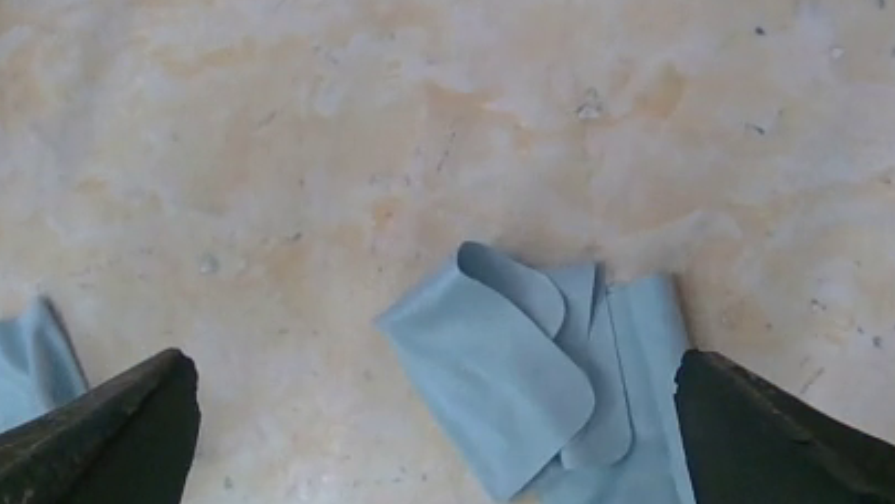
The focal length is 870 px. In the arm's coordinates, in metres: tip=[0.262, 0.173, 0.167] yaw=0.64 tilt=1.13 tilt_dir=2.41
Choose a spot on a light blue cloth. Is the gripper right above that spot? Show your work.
Light blue cloth: pixel (544, 370)
Going straight down, the gripper lands at: (622, 403)
Offset right in the picture ≈ -0.023 m
Offset up in the picture ≈ 0.011 m
Picture right, in the arm's axes = (cos(yaw), sin(yaw)) = (cos(0.64), sin(0.64)) = (0.802, 0.597)
Picture up, in the arm's axes = (-sin(yaw), cos(yaw)) = (-0.597, 0.802)
Move = offset right × picture right + offset up × picture up = -0.023 × (0.802, 0.597) + 0.011 × (-0.597, 0.802) = (-0.025, -0.005) m
Target = tip + move = (0.262, 0.173) + (-0.025, -0.005) = (0.237, 0.168) m
Distance to move = √((-0.025)² + (-0.005)²) = 0.025 m
Lined up (within 0.02 m)? 0.025 ≥ 0.02, so no
